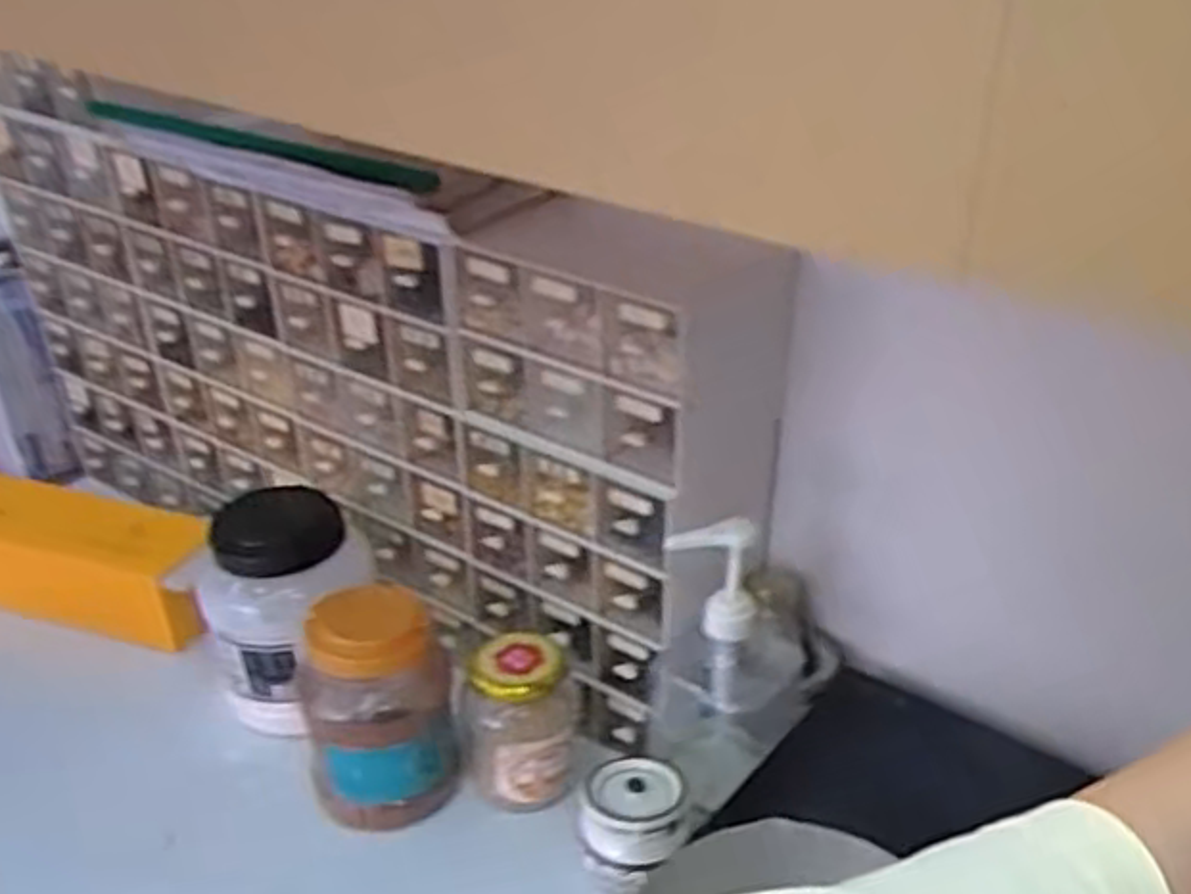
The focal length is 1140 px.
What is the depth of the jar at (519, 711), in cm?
102.2
